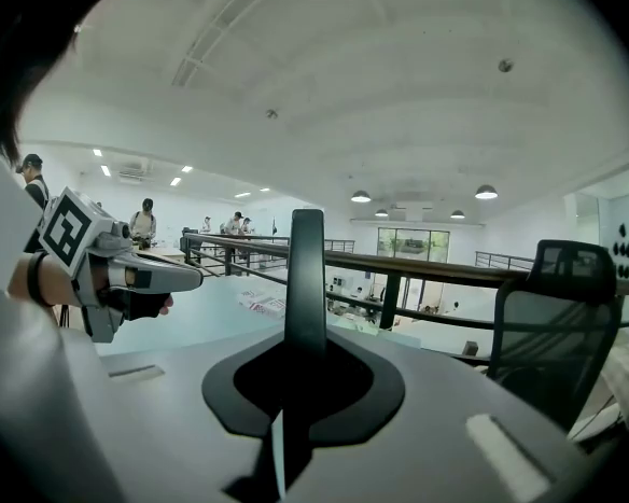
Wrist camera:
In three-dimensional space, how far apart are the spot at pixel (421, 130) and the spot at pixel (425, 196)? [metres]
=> 3.054 metres
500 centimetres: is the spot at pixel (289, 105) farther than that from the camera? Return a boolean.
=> false
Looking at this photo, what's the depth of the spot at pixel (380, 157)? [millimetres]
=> 3797 millimetres
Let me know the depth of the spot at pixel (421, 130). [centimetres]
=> 260.4 centimetres
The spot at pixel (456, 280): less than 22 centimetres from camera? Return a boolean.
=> false
